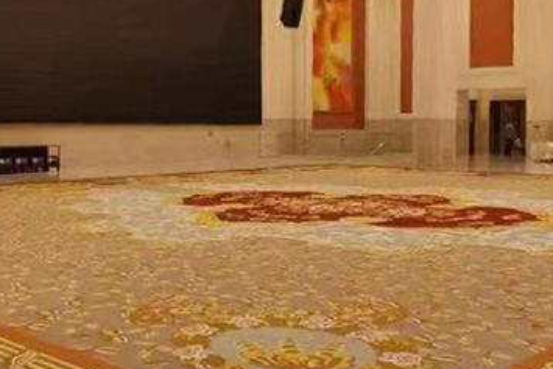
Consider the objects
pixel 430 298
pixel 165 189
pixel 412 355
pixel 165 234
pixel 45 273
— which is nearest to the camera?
pixel 412 355

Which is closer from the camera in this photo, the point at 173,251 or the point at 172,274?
the point at 172,274

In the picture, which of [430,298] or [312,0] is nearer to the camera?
[430,298]

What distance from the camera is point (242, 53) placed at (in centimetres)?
1946

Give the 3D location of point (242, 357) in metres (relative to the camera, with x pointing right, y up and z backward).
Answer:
(-0.12, -0.62, -3.07)

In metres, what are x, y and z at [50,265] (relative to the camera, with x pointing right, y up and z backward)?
(-1.31, -0.48, -5.09)

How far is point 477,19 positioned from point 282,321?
19.9 meters

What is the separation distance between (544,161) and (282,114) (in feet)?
20.5

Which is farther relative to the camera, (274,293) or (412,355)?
(274,293)

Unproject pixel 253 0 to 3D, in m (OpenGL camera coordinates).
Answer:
(-0.51, 4.12, -19.73)

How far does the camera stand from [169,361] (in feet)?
9.90

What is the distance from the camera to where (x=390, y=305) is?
12.8 ft

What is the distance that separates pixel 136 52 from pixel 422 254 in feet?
42.0

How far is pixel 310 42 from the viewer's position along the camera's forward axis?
21.5 metres

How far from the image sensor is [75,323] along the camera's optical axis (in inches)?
143

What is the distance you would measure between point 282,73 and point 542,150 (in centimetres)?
637

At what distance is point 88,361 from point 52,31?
1389 centimetres

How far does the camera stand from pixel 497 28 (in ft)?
71.3

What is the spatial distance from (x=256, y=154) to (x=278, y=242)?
45.8ft

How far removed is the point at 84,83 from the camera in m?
16.5

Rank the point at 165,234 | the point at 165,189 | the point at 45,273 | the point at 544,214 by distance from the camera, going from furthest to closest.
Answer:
the point at 165,189, the point at 544,214, the point at 165,234, the point at 45,273

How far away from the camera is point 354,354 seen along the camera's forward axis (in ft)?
10.2

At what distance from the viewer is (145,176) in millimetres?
13493
